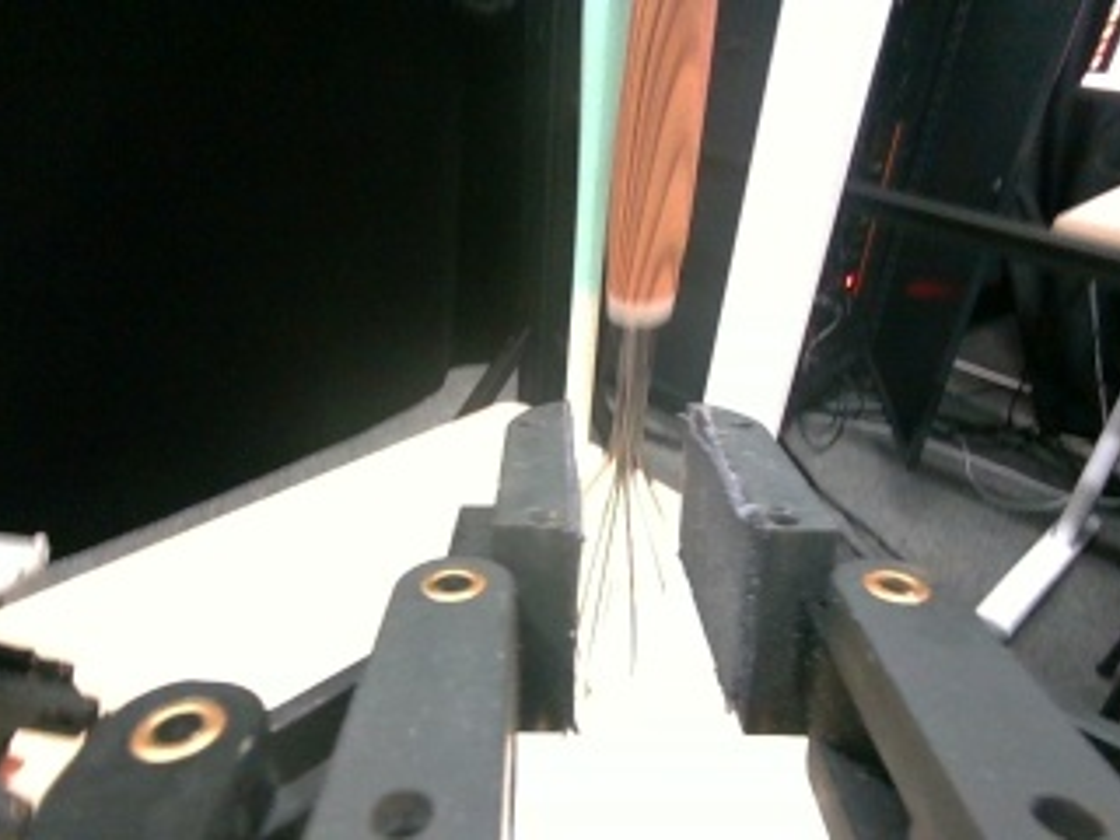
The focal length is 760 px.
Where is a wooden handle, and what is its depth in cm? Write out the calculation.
Pixel: (670, 50)
Edge pixels: (613, 156), (693, 166)
Span in pixels = sqrt((693 - 613)**2 + (166 - 156)**2) = 81 px
Physical span ~ 1.3 cm
Depth = focal length * physical span / span in pixels = 760 * 1.3 / 81 = 12.2 cm
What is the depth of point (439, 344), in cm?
168.9
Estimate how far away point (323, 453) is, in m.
1.56
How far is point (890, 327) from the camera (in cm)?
189.6
